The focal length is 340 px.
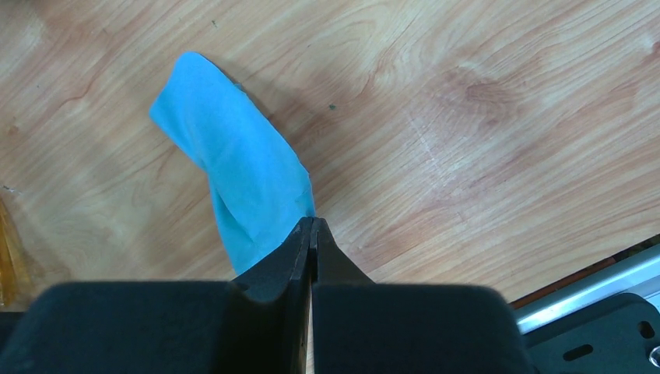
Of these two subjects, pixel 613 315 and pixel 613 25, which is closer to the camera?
pixel 613 25

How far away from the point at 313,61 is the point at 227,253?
0.124 metres

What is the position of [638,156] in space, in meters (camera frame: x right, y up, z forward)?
(0.159, 0.015, 0.169)

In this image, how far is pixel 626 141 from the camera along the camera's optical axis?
6.63 inches

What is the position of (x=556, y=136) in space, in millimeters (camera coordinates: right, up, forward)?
(120, 25, 173)

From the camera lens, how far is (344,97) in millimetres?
185

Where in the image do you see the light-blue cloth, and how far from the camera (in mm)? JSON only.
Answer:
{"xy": [234, 179], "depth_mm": 192}

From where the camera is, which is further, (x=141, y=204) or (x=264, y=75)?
(x=141, y=204)

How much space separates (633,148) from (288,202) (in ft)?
0.590

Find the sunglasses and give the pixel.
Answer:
[5,258]

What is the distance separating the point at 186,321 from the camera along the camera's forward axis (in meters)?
0.031

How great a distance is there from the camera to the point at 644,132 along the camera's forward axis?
0.546 feet

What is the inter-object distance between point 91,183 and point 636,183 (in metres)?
0.320

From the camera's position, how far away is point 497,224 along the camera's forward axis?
186 mm

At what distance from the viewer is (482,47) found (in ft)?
0.556

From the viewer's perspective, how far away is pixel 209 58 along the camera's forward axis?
19.1cm

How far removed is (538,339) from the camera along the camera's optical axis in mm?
192

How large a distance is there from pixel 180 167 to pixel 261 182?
0.059 meters

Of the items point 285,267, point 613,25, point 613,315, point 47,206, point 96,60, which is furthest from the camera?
point 47,206
